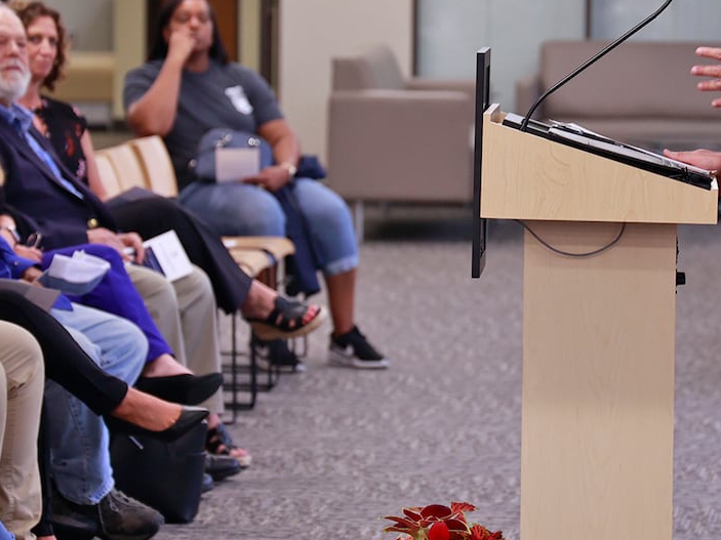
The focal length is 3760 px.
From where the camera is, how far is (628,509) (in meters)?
6.08

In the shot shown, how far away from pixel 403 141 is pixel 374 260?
3.96ft

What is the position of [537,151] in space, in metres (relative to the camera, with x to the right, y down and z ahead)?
(0.28, -0.19, 5.98)

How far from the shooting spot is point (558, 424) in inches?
240

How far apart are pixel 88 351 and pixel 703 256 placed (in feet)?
39.2

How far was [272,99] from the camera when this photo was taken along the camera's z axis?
14.1 m

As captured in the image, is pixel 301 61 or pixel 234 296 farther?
pixel 301 61

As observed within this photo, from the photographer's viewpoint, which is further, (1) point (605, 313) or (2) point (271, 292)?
(2) point (271, 292)

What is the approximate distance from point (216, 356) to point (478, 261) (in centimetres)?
493

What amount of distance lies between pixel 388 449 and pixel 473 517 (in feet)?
5.93

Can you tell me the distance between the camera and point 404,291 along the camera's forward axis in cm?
1791

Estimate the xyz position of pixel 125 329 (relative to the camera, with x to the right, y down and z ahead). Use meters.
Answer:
(-0.59, 0.15, 9.36)

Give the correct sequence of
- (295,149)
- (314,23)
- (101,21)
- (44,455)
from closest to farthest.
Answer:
(44,455), (295,149), (314,23), (101,21)

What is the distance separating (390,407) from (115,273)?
2.73 metres

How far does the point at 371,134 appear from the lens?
69.8 feet

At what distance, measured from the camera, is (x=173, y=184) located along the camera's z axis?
13.4 metres

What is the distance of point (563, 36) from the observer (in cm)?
2486

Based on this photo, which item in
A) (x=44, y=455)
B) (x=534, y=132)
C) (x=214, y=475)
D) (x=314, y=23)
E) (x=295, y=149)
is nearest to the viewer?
(x=534, y=132)

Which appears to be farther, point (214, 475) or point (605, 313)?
point (214, 475)

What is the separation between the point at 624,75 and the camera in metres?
23.6

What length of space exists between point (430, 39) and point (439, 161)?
3.77 metres

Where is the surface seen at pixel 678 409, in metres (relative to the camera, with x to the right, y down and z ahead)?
(1.04, 0.45, 12.25)

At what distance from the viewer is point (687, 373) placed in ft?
44.6
